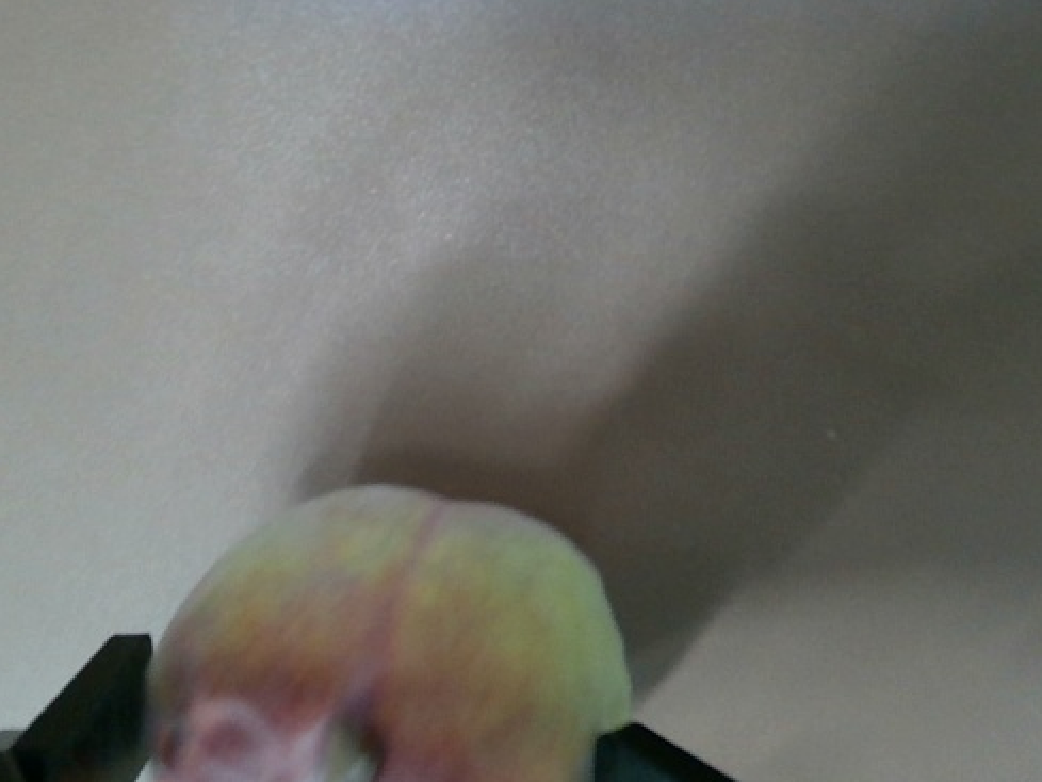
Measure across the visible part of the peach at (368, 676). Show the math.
Actual size ≈ 7.8 cm
Endpoints: (150, 676), (627, 676)
Apparent size = 627 − 150 = 477 px
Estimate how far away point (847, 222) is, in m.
0.132
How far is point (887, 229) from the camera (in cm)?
13.1
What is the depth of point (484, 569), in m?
0.131
